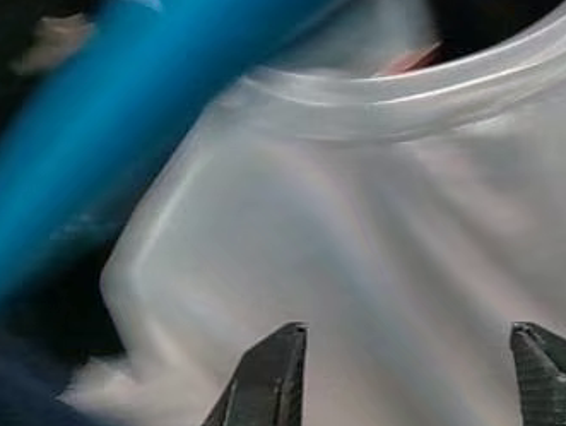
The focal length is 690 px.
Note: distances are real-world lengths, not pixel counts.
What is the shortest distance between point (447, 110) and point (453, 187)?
3.6 cm

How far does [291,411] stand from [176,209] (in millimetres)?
253

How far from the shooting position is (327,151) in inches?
12.49

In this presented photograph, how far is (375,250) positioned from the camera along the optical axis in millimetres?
332

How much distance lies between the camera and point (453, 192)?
1.053ft

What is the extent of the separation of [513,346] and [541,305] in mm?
248

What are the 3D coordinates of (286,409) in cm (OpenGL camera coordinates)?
(0.1, -2.5, -8.5)

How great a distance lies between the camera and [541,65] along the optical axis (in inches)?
11.86

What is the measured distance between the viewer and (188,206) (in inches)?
13.06

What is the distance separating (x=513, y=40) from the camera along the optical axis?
298 mm

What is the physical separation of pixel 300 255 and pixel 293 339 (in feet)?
0.758

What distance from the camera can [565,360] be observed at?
8.9 cm

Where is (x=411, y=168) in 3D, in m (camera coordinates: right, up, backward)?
(0.060, 0.021, -0.319)

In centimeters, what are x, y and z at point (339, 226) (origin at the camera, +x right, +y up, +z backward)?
(2.8, -0.7, -32.9)

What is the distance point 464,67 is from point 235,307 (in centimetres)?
15.8

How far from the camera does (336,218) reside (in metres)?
0.328

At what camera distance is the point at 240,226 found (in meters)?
0.333

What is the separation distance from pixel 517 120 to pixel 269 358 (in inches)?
9.76
